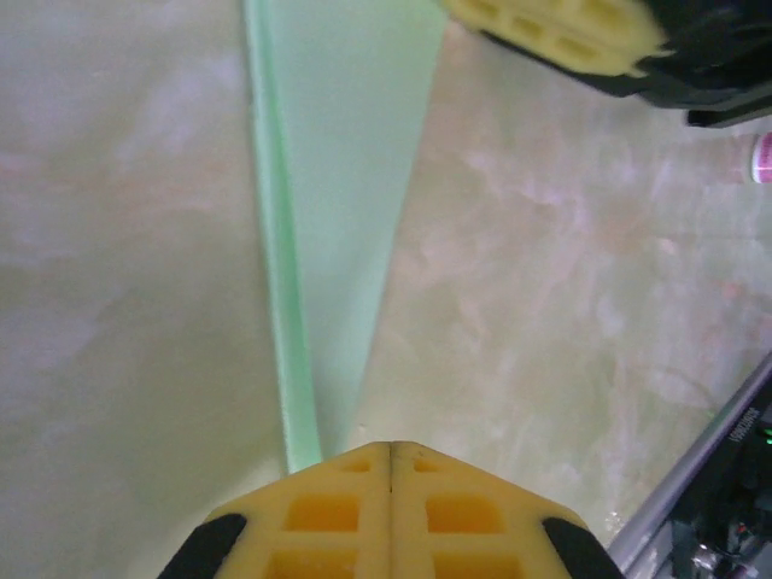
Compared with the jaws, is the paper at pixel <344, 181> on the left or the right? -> left
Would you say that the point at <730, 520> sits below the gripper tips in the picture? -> yes
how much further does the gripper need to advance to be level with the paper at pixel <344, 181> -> 3.3 cm
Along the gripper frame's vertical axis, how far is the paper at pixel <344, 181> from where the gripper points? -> 4.3 cm up
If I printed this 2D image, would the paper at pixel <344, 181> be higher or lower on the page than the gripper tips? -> higher
